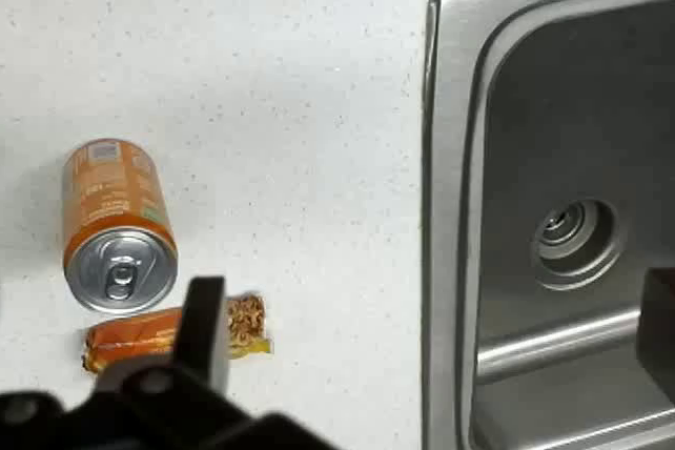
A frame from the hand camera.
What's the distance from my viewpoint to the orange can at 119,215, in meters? 0.375 m
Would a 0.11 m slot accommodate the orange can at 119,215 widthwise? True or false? true
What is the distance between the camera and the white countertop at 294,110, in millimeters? 477 mm
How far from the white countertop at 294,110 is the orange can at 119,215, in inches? 5.9 in
